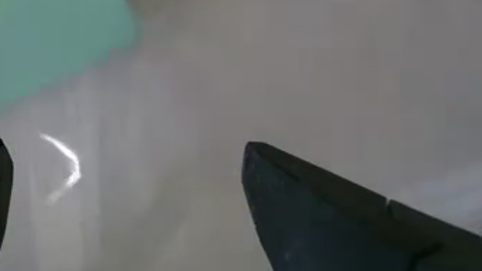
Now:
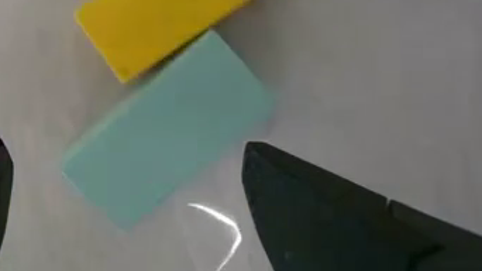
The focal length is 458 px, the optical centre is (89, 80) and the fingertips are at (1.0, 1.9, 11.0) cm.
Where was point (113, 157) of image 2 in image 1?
out of view
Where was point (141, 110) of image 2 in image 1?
[3, 11]
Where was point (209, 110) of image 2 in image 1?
[73, 28]
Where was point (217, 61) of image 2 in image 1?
out of view
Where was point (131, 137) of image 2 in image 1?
out of view
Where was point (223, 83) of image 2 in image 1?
[93, 2]
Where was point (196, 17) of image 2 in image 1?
out of view
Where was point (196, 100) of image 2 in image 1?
[62, 14]
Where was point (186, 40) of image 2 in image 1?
out of view
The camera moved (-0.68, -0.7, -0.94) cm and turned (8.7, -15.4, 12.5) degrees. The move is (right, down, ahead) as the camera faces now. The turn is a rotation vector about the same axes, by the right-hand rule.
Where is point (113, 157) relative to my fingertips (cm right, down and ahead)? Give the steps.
In image 1: out of view, so can't triangulate
Depth by eye ~ 14.4 cm
Right of the camera = (x - centre x) * depth / focal length = (113 - 89) * 14.4 / 458 = 0.8 cm
Down from the camera = (y - centre y) * depth / focal length = (157 - 80) * 14.4 / 458 = 2.4 cm
From the fingertips = (right, down, depth) - fingertips = (0.8, 2.4, 14.4) - (1.0, 1.9, 11.0) = (-0.2, 0.5, 3.4) cm
Between the fingers? no
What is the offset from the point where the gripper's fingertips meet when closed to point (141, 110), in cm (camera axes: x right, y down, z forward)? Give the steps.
In image 1: (3, 11)
Lens distortion: small
Without the rotation = (3, 11) rotated by (-8.7, 15.4, -12.5) degrees = (122, 88)
Shift in y = 88 - 110 = -22 px
Pixels from centre = 88 - 80 = 8 px
Depth = (focal length * move down - pixels from centre * move ahead) / shift = (458 * (-0.7) - 8 * (-0.94)) / (-22) = (-320.6 - (-7.52)) / (-22) = -313.08 / (-22) = 14.2 cm
Right of the camera = (x - centre x) * depth / focal length = (141 - 89) * 14.2 / 458 = 1.6 cm
Down from the camera = (y - centre y) * depth / focal length = (110 - 80) * 14.2 / 458 = 0.9 cm
From the fingertips = (right, down, depth) - fingertips = (1.6, 0.9, 14.2) - (1.0, 1.9, 11.0) = (0.6, -1.0, 3.2) cm
Between the fingers? no
